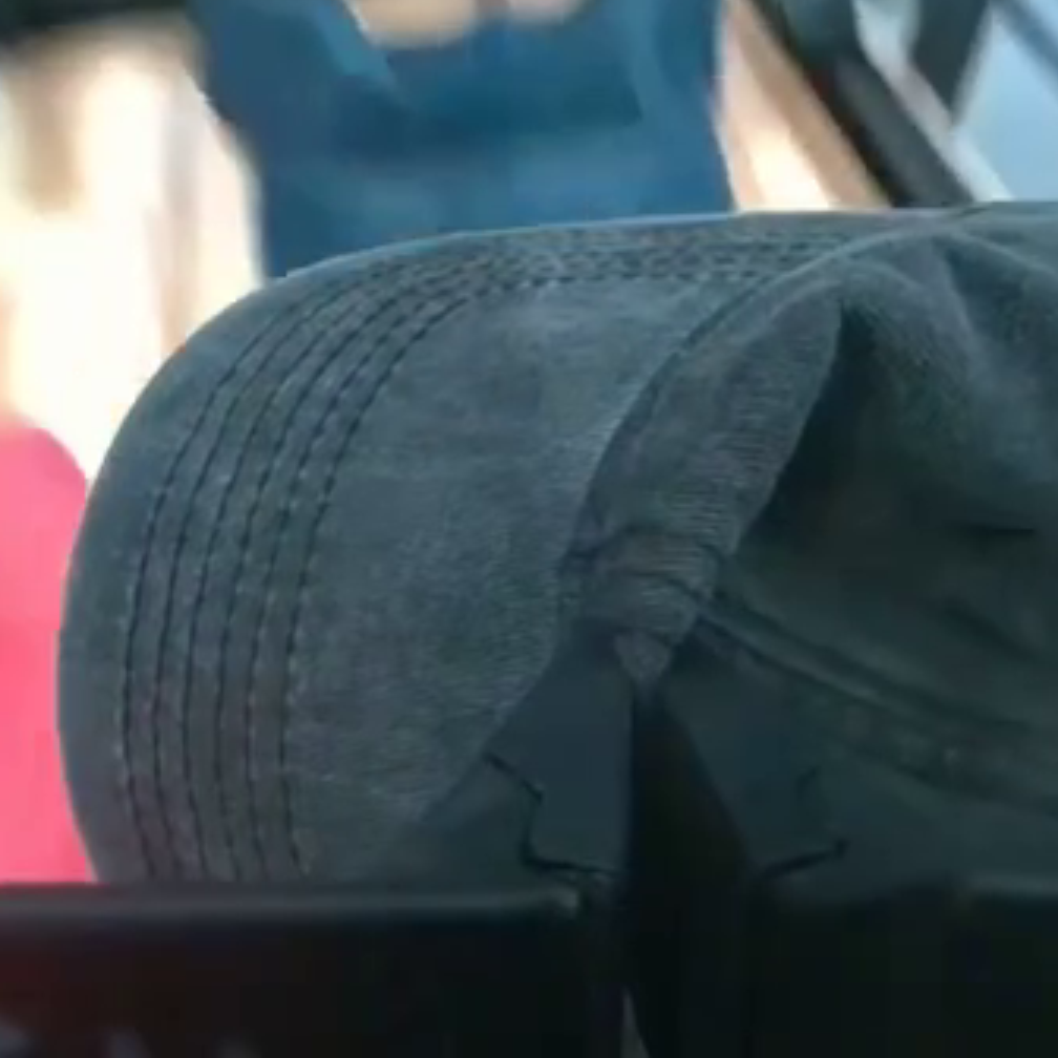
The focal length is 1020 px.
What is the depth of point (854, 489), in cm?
12.4
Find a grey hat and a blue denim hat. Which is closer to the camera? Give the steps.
Grey hat: pixel (961, 473), depth ≈ 12.2 cm
Blue denim hat: pixel (527, 124), depth ≈ 32.7 cm
Depths: 12.2 < 32.7
Closer to the camera: grey hat
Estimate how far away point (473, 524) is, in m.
0.12
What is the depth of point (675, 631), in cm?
10.4
